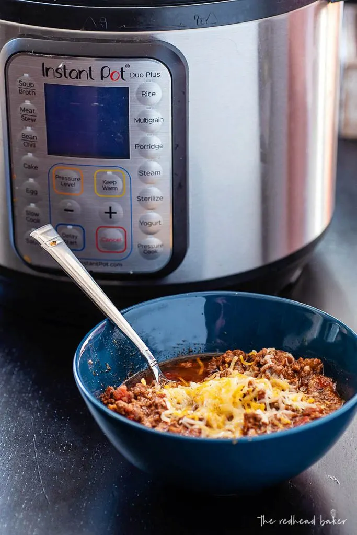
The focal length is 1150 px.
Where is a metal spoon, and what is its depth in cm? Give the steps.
Location: (92, 290)
Opposite edges: (39, 227), (170, 381)
Apparent span = sqrt((170 - 39)^2 + (381 - 227)^2) = 202 px
Physical span ≈ 13.0 cm
Distance = focal length * physical span / apparent span = 1150 * 13.0 / 202 = 74.0 cm
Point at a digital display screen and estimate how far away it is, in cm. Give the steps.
Location: (87, 120)
Opposite edges: (45, 108), (128, 134)
Apparent span = sqrt((128 - 45)^2 + (134 - 108)^2) = 87 px
Physical span ≈ 5.6 cm
Distance = focal length * physical span / apparent span = 1150 * 5.6 / 87 = 74.0 cm
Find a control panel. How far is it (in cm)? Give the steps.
Location: (92, 159)
Opposite edges: (68, 57), (119, 271)
Apparent span = sqrt((119 - 68)^2 + (271 - 57)^2) = 220 px
Physical span ≈ 14.5 cm
Distance = focal length * physical span / apparent span = 1150 * 14.5 / 220 = 75.8 cm
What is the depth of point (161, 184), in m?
0.76
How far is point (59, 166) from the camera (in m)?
0.76
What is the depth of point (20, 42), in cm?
73.8
